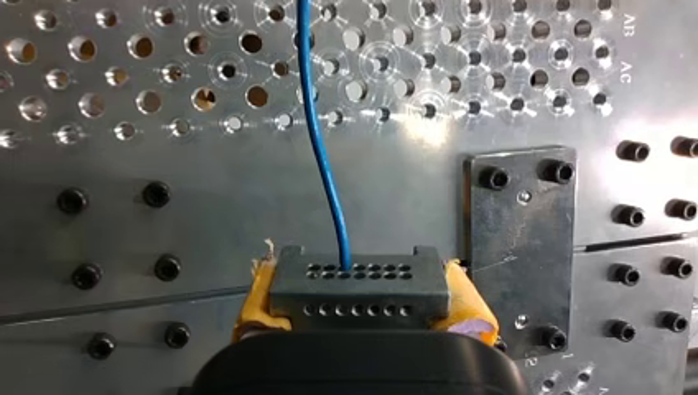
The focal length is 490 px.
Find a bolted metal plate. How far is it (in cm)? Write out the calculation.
Location: (519, 203)
Opposite edges: (520, 152), (520, 357)
Size in the image = 357 - 152 = 205 px
True size ≈ 9.9 cm
Distance = focal length · true size / size in the image = 490 · 9.9 / 205 = 23.7 cm
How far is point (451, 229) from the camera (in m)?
0.223
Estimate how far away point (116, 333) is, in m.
0.204
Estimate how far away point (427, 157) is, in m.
0.213
